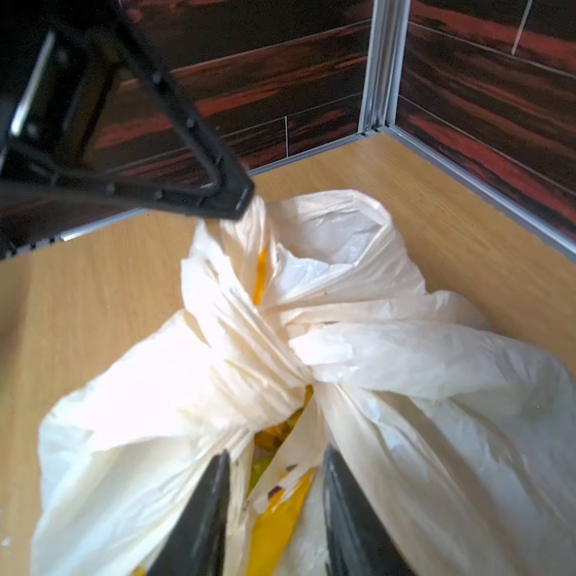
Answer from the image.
end effector to the knot at (x=269, y=343) axial = 4 cm
Cam view up-or-down from the tool axis for the knot at (x=269, y=343) = up
